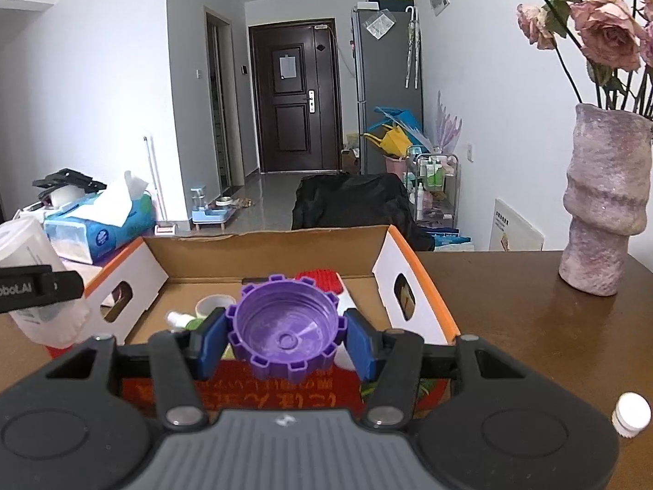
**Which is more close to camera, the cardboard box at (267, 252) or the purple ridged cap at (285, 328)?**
The purple ridged cap

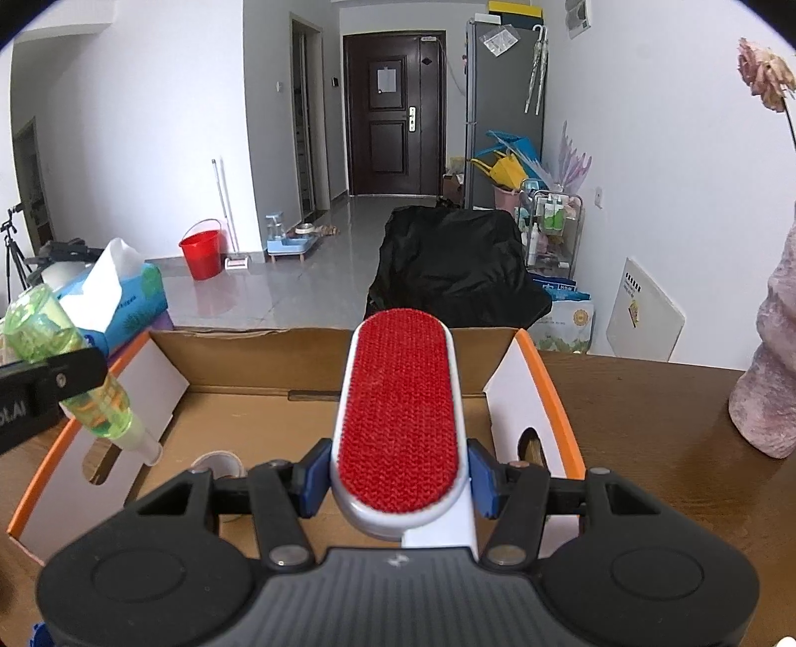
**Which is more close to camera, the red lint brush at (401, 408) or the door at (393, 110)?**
The red lint brush

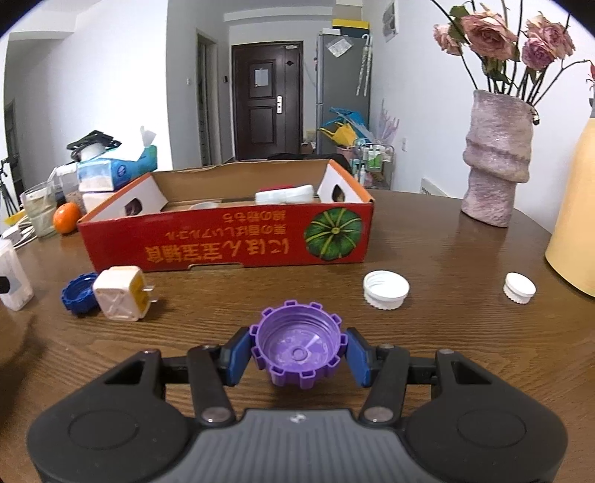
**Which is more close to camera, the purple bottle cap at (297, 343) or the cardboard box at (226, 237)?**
The purple bottle cap

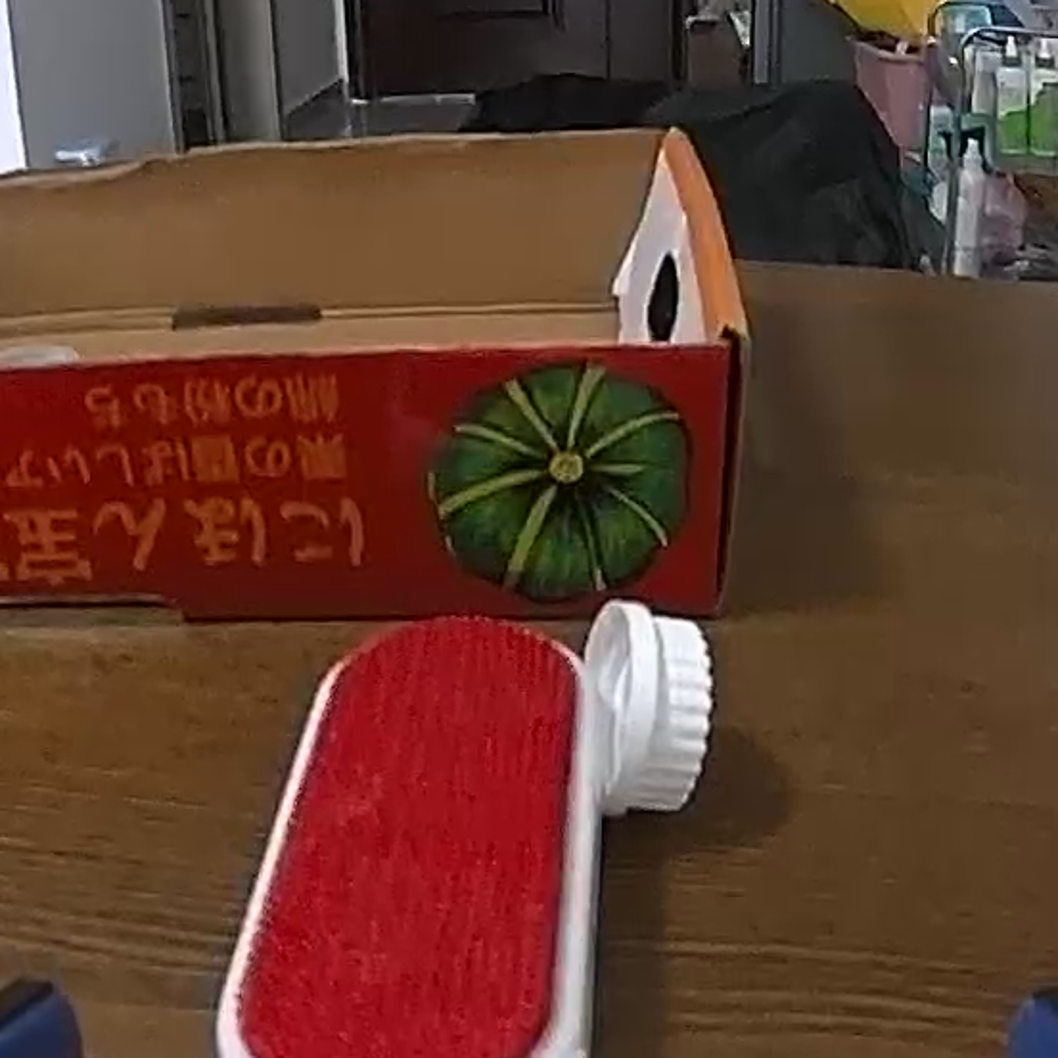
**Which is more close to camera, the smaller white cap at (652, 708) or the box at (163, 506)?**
The smaller white cap

